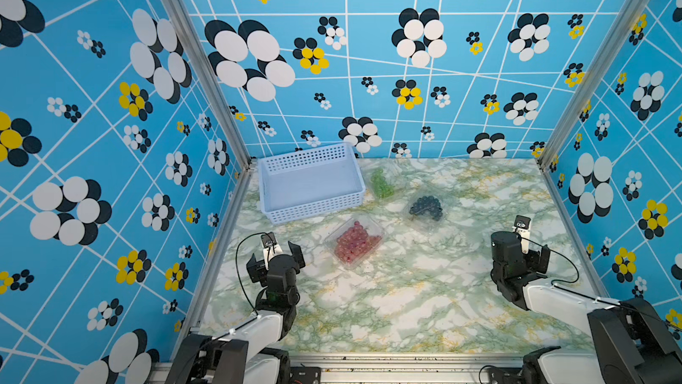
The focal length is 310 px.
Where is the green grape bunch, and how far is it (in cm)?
(380, 186), 112.4 cm
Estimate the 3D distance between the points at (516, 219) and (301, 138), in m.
0.802
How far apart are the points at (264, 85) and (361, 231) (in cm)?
56.8
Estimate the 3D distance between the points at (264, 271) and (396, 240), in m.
0.415
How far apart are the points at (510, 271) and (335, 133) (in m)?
0.769
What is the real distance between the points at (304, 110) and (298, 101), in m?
0.041
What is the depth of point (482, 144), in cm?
121.6
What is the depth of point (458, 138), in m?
1.204
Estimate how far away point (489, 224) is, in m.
1.051
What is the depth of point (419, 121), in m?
1.132
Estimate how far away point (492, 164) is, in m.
1.225
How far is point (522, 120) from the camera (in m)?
1.127
